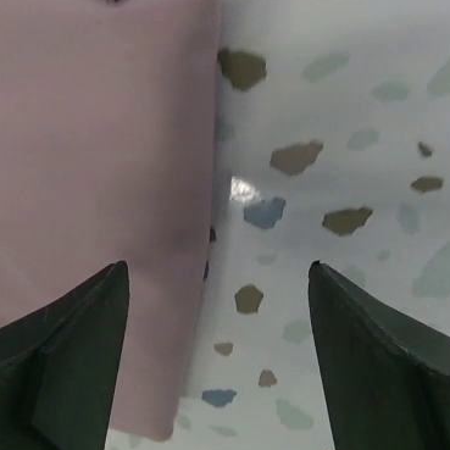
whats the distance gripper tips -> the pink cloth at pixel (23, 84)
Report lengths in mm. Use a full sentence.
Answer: The gap from the gripper tips to the pink cloth at pixel (23, 84) is around 110 mm.
